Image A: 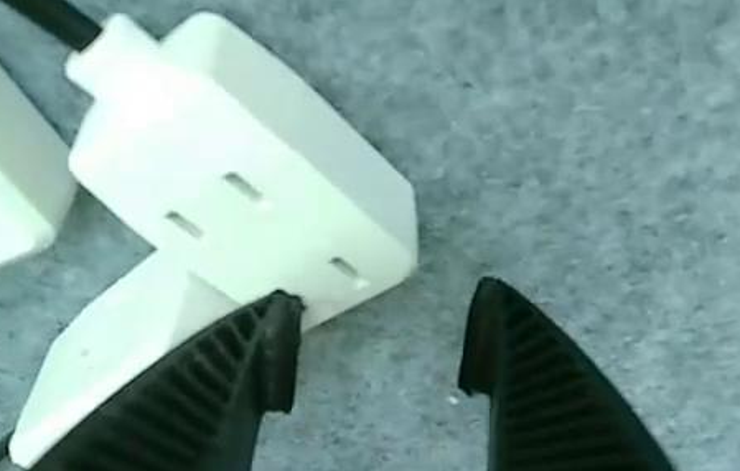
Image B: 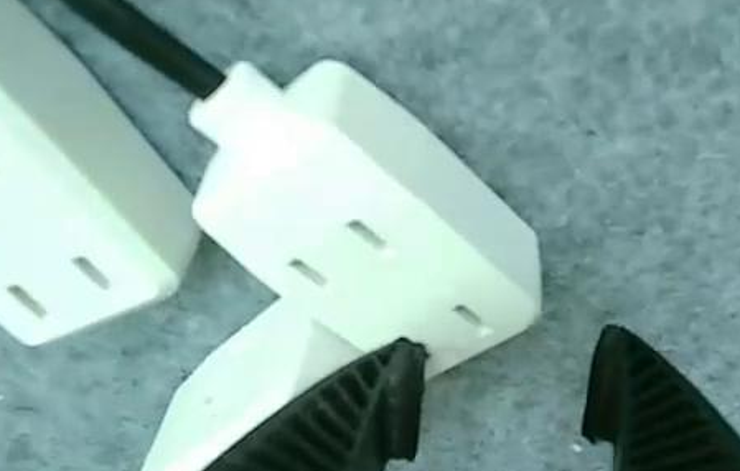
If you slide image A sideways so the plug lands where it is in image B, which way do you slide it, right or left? right
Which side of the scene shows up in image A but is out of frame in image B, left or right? right
